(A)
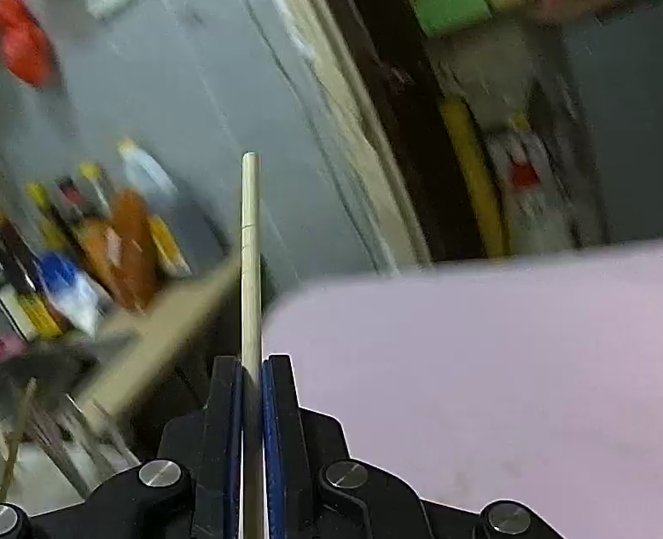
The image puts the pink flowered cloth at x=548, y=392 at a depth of 337 millimetres.
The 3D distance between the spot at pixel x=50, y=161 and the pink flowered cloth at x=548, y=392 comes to 963 millimetres.
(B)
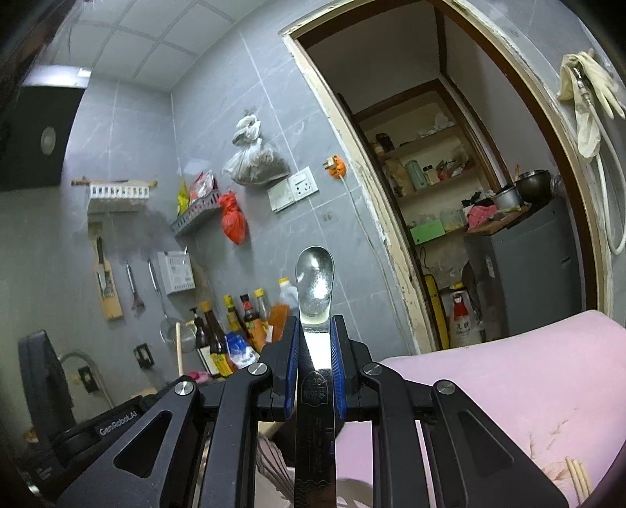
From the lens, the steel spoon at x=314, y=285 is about 146 millimetres away.
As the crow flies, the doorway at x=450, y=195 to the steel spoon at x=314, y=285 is 1940 millimetres.
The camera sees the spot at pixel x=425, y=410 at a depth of 62 millimetres.
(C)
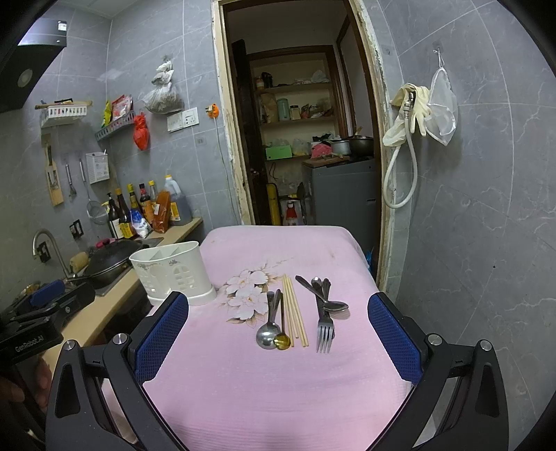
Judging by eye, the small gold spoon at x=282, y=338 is 318 millimetres from the camera.
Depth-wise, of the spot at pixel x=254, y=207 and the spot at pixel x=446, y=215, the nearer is the spot at pixel x=446, y=215.
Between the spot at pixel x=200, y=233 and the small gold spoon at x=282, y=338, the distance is 890 millimetres.
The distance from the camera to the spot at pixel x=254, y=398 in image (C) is 224 millimetres.
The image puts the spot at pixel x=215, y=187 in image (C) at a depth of 989 millimetres.
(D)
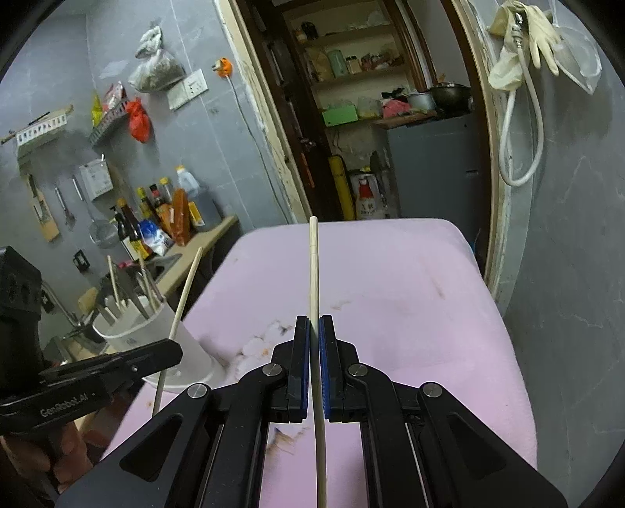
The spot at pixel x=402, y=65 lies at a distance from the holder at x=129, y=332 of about 2117 millimetres.
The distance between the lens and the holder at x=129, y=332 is 196 millimetres.
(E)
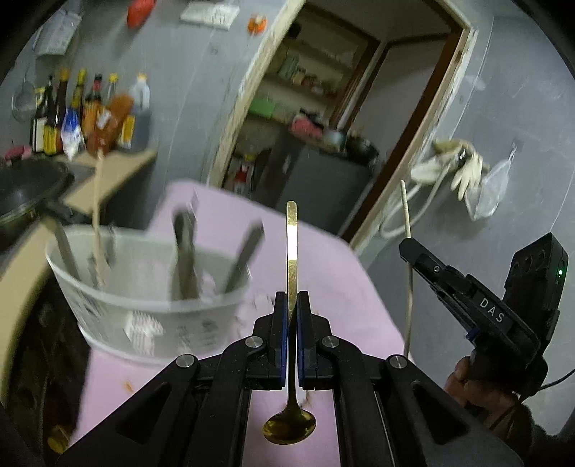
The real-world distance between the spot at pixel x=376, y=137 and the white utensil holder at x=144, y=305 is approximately 1529 millimetres.
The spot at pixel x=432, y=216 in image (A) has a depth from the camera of 927 millimetres.
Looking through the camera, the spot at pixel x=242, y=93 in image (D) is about 585 millimetres away.
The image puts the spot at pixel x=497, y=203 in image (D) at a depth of 628 millimetres.
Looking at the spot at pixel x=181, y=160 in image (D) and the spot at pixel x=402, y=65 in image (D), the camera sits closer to the spot at pixel x=181, y=160 in image (D).
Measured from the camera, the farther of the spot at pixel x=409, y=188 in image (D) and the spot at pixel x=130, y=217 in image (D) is the spot at pixel x=409, y=188 in image (D).
